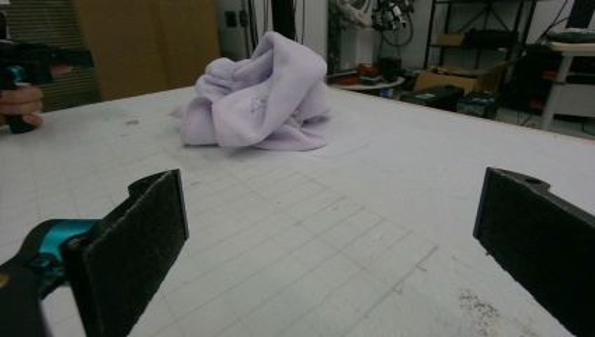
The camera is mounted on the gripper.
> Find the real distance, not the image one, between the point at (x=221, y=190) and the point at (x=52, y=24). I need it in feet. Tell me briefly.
The 3D distance between the point at (x=221, y=190) and the point at (x=52, y=24) comes to 6.6 ft.
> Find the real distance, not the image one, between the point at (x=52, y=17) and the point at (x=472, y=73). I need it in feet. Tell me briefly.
The 3D distance between the point at (x=52, y=17) and the point at (x=472, y=73) comes to 9.2 ft.
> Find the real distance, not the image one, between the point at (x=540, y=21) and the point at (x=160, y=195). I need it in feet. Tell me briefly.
The 3D distance between the point at (x=540, y=21) and the point at (x=160, y=195) comes to 10.8 ft.
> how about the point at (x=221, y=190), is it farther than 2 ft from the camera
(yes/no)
No.
